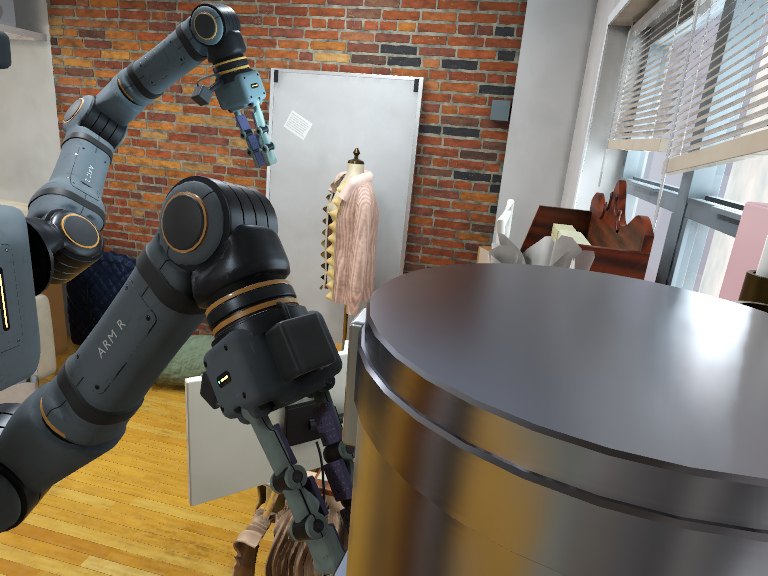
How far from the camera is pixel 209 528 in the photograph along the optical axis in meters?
2.211

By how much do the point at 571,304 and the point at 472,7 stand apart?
9.747ft

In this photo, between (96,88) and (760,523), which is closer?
(760,523)

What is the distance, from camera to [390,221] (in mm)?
3063

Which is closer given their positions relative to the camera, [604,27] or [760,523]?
[760,523]

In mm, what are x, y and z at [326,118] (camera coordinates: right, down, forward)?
(-338, -996, 3020)

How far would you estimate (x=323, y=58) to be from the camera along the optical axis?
296.9 cm

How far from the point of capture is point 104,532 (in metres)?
2.144

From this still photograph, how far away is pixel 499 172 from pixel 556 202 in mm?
366

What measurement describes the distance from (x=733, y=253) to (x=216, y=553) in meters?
2.216

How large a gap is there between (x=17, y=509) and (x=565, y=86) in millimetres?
2782

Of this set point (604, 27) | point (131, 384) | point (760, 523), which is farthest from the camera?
point (604, 27)

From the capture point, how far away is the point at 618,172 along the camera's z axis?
2.136 metres

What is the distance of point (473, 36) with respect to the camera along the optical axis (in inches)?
108.78

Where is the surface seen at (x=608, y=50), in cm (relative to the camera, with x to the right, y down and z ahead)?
(88.6, -93.8, 202.9)

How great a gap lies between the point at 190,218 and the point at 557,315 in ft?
0.842

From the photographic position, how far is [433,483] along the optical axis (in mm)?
121

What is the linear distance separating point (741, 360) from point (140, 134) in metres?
3.782

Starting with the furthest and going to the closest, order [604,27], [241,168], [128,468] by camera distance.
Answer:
[241,168], [128,468], [604,27]

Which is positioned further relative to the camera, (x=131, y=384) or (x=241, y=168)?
(x=241, y=168)

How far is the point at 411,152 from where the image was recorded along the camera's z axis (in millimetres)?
2951

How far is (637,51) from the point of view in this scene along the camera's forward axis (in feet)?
6.587

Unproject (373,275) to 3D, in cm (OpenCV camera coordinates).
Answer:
(-5.7, -6.8, 278.6)
